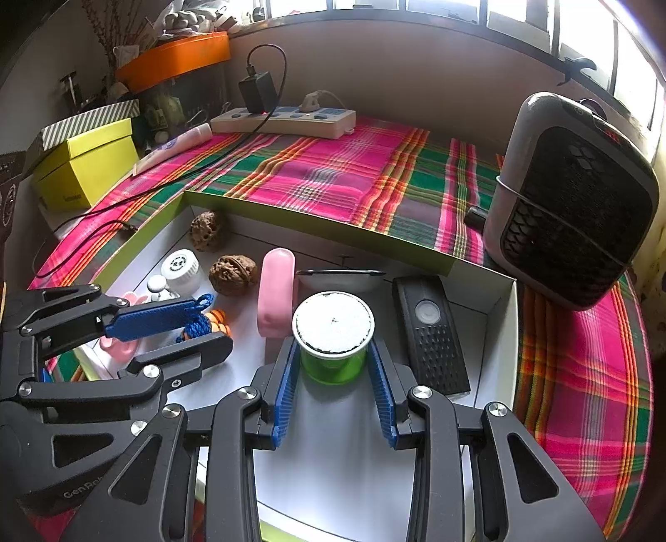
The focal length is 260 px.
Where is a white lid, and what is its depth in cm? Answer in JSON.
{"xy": [331, 324], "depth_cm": 10.3}
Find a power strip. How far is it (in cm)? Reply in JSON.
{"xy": [329, 123], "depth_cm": 28.9}
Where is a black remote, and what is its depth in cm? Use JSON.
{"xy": [428, 335], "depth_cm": 10.9}
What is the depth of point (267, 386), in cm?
8.2
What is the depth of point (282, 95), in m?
0.42
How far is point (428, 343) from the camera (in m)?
0.11
